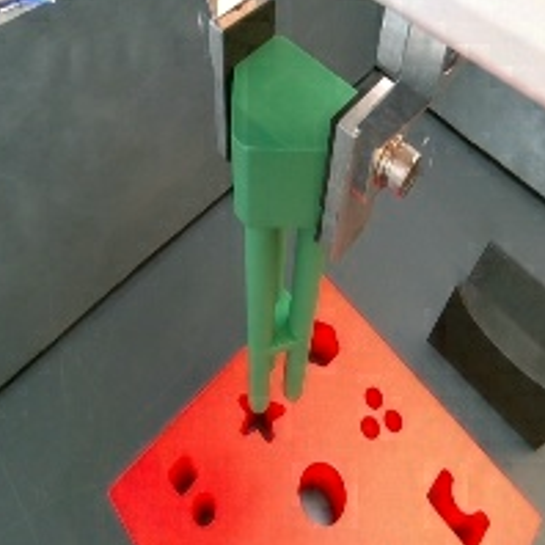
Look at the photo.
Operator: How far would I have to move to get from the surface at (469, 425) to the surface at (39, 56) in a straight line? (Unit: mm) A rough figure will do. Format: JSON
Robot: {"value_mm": 471}
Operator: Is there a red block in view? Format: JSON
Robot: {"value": true}
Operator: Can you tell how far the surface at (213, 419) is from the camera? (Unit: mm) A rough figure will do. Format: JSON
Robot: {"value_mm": 341}
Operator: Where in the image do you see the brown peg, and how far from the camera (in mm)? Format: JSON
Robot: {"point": null, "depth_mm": null}
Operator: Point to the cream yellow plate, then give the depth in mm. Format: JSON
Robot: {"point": null, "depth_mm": null}
